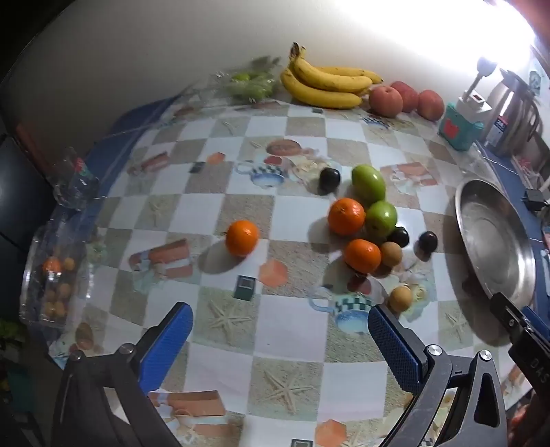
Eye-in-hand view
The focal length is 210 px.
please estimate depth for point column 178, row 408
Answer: 15.1 cm
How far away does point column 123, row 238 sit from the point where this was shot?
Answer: 24.9 cm
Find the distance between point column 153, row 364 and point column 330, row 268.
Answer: 18.7 cm
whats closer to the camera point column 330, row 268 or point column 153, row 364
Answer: point column 153, row 364
